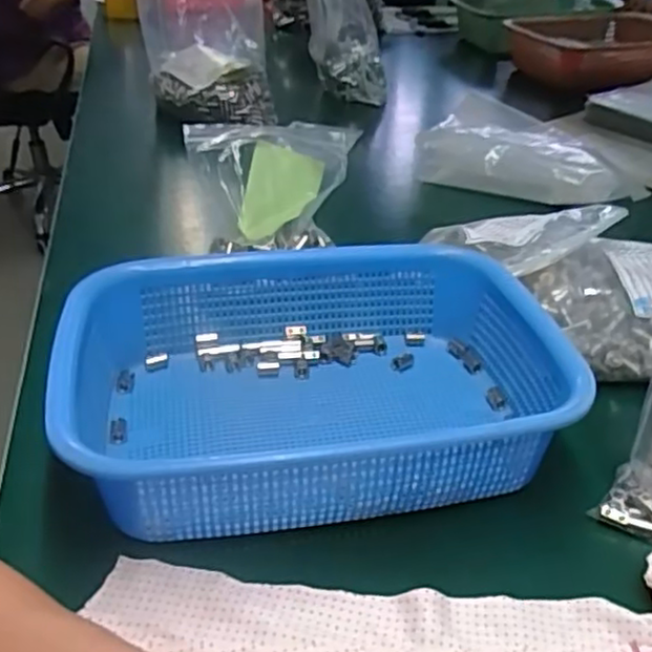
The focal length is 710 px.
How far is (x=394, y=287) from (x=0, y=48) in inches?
81.28

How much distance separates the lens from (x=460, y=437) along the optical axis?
1.128 feet

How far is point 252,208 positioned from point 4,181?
2.232m

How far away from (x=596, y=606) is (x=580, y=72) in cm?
98.3

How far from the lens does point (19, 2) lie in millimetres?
2092

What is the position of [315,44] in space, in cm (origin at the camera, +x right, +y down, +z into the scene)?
(-1.3, -42.4, 110.7)

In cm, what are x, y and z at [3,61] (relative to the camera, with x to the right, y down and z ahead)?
(-93.8, -76.9, 217.8)

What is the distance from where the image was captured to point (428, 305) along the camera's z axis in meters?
0.526

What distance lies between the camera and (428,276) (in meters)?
0.516

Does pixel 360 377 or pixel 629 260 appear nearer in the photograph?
pixel 360 377

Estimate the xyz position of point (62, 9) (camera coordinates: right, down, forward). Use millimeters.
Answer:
(-745, -894, 2120)

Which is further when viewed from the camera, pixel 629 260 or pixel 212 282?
pixel 629 260

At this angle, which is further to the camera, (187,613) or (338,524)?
(338,524)

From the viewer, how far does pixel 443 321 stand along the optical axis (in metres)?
0.530

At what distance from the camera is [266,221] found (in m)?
0.627

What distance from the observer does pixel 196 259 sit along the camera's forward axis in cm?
48.5

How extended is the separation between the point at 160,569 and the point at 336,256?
0.791ft

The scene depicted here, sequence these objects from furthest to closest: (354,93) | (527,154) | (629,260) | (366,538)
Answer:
(354,93), (527,154), (629,260), (366,538)

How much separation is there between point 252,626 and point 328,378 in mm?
199

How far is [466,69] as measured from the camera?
137.4cm

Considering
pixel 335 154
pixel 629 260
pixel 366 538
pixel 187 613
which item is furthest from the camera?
pixel 335 154

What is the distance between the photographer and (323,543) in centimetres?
37.1
